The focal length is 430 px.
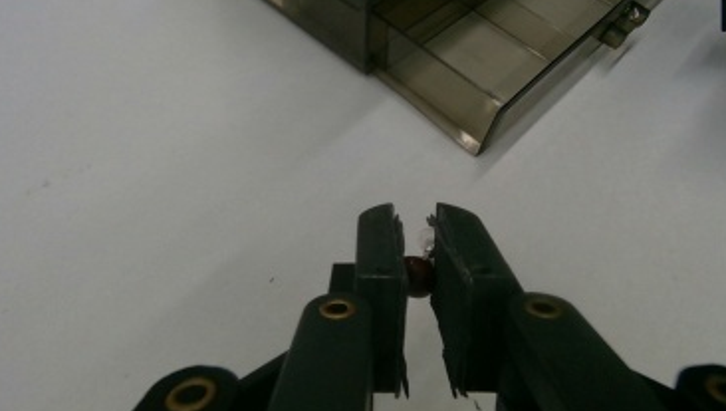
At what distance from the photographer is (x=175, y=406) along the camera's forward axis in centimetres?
5.5

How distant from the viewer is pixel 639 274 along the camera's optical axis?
0.17 meters

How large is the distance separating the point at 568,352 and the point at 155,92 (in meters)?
0.21

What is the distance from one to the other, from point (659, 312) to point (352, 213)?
126mm

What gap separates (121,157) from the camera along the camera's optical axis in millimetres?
190

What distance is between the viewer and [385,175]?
0.19 metres

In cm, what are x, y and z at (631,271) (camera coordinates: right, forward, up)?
(10.8, 16.9, -2.6)

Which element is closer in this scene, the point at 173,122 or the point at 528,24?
the point at 173,122

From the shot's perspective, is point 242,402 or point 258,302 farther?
point 258,302

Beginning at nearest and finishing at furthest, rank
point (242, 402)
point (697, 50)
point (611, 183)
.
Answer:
1. point (242, 402)
2. point (611, 183)
3. point (697, 50)

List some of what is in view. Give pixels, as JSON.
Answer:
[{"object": "smoky transparent compartment box", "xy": [467, 54]}]

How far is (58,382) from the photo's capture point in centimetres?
14.3

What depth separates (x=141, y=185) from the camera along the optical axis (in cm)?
18.3

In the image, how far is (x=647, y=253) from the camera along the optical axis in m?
0.17

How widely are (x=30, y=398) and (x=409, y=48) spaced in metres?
0.19

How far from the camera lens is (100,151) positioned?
191 millimetres

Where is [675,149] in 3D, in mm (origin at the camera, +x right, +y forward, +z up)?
(149, 202, 27)

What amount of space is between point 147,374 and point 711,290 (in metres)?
0.21
